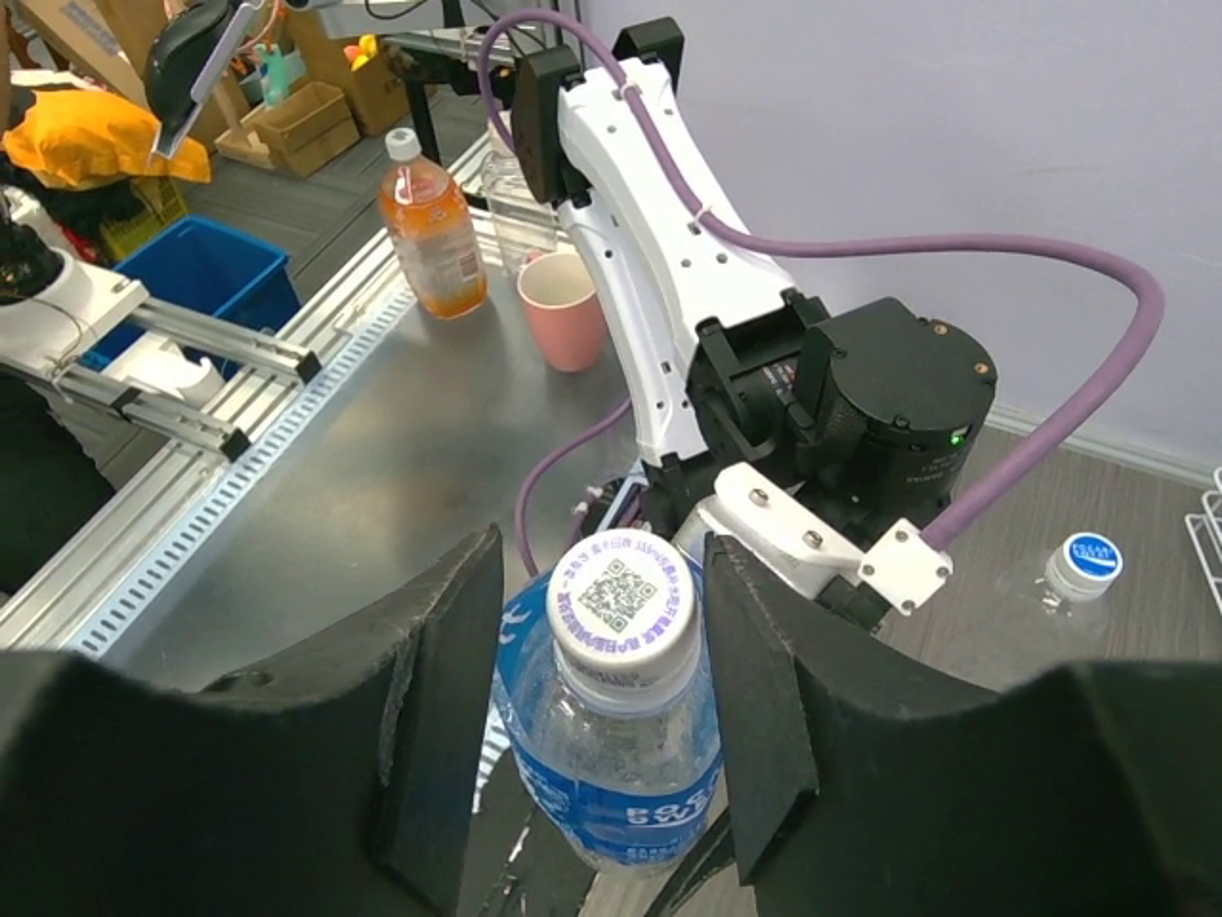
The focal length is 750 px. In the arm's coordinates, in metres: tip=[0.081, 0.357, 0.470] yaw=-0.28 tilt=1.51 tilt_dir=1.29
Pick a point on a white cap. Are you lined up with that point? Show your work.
White cap: pixel (623, 598)
Spot straight below the gripper: (599, 547)
Error right in the picture ≈ 0.005 m
Error up in the picture ≈ -0.012 m
Picture right, in the arm's axes = (cos(yaw), sin(yaw)) = (cos(-0.28), sin(-0.28)) = (0.961, -0.276)
Picture up, in the arm's axes = (-sin(yaw), cos(yaw)) = (0.276, 0.961)
Move = error right × picture right + error up × picture up = 0.005 × (0.961, -0.276) + (-0.012) × (0.276, 0.961) = (0.001, -0.013) m
Target = tip + move = (0.081, 0.357) + (0.001, -0.013) = (0.082, 0.344) m
Length of the move = √(0.001² + (-0.013)²) = 0.013 m
Lined up (within 0.02 m)? 0.013 < 0.02, so yes
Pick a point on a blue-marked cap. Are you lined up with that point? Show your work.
Blue-marked cap: pixel (1091, 556)
Spot straight below the gripper: (599, 547)
Error right in the picture ≈ 0.250 m
Error up in the picture ≈ 0.122 m
Picture right, in the arm's axes = (cos(yaw), sin(yaw)) = (cos(-0.28), sin(-0.28)) = (0.961, -0.276)
Picture up, in the arm's axes = (-sin(yaw), cos(yaw)) = (0.276, 0.961)
Move = error right × picture right + error up × picture up = 0.250 × (0.961, -0.276) + 0.122 × (0.276, 0.961) = (0.274, 0.048) m
Target = tip + move = (0.081, 0.357) + (0.274, 0.048) = (0.355, 0.405) m
Length of the move = √(0.274² + 0.048²) = 0.278 m
Lined up (within 0.02 m)? 0.278 ≥ 0.02, so no
